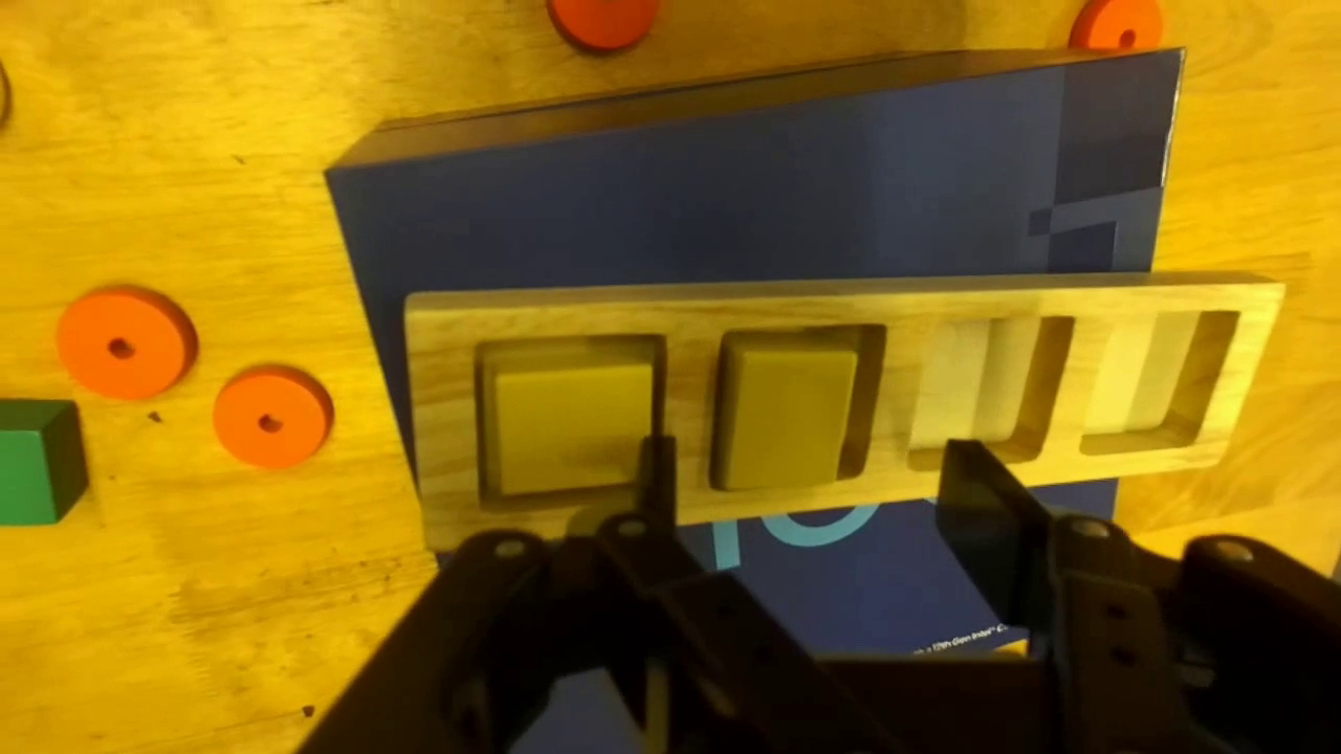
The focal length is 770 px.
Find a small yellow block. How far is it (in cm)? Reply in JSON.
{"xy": [789, 370], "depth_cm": 16.4}
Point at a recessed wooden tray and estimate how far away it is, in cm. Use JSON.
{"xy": [1086, 370], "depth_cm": 19.4}
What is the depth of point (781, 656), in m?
0.087
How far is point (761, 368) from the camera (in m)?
0.162
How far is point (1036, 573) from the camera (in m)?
0.126
